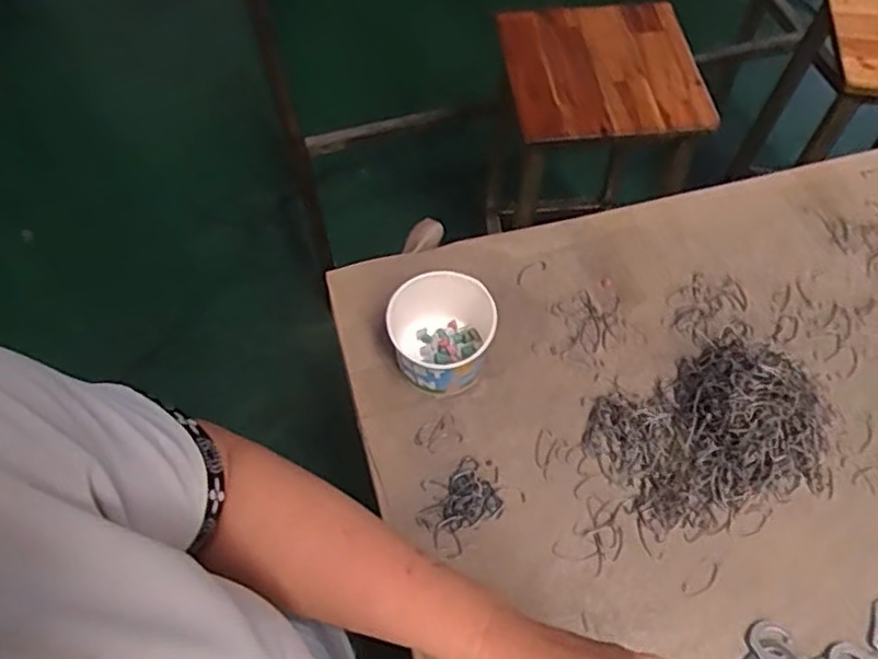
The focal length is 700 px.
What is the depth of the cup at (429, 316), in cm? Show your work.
Edges: (441, 270), (441, 393)
Physical size ≈ 11.0 cm
Size in the image = 393 − 270 = 123 px
Depth = focal length × physical size ÷ size in the image = 700 × 11.0 ÷ 123 = 62.6 cm
